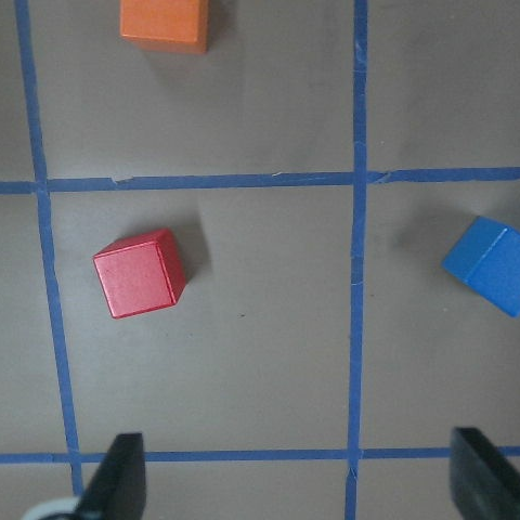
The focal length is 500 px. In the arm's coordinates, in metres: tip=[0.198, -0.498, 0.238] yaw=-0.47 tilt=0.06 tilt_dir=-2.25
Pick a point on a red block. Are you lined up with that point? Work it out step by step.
Red block: pixel (138, 268)
Where the gripper would land: (275, 280)
Error right in the image ≈ -0.097 m
Error up in the image ≈ 0.021 m
Image right, in the arm's axes = (cos(yaw), sin(yaw)) = (cos(-0.47), sin(-0.47)) = (0.892, -0.453)
Image up, in the arm's axes = (-sin(yaw), cos(yaw)) = (0.453, 0.892)
Move = error right × image right + error up × image up = -0.097 × (0.892, -0.453) + 0.021 × (0.453, 0.892) = (-0.077, 0.063) m
New position = tip + move = (0.198, -0.498) + (-0.077, 0.063) = (0.121, -0.435) m
Distance to move = √((-0.077)² + 0.063²) = 0.099 m
Lined up (within 0.02 m)? 0.099 ≥ 0.02, so no
